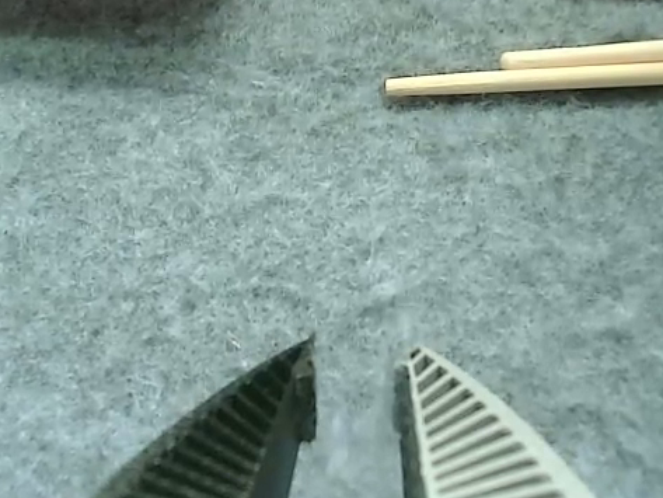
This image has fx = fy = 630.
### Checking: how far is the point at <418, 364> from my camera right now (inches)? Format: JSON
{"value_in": 4.3}

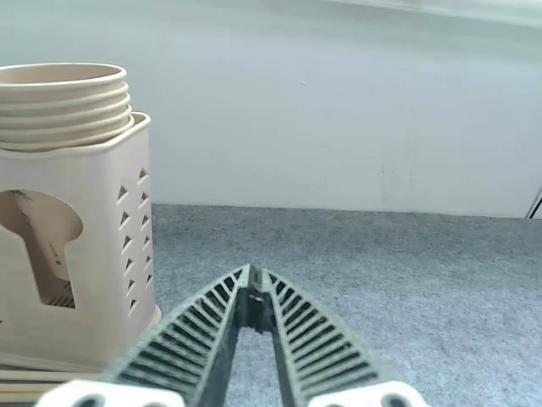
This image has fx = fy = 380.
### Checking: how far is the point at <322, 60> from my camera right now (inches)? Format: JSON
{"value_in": 16.5}

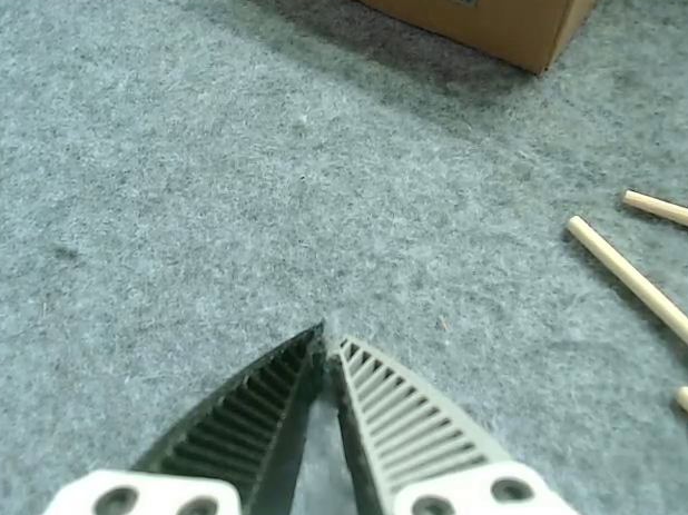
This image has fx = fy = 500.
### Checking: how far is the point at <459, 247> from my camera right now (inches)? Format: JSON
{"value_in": 7.0}

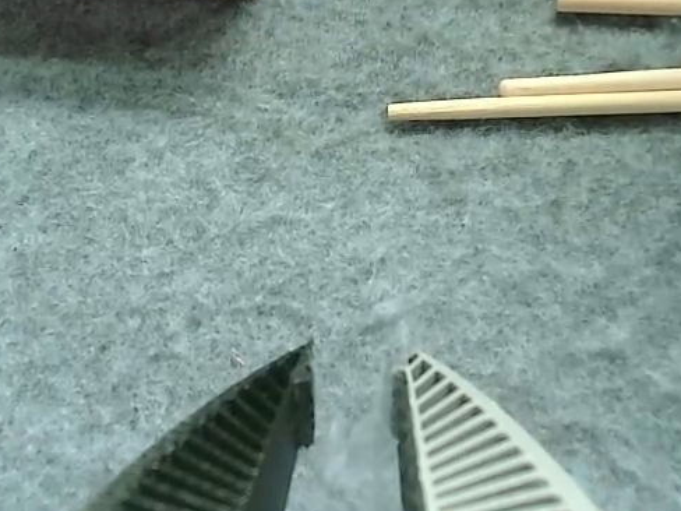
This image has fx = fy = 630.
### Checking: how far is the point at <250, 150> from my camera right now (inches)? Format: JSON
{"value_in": 7.2}

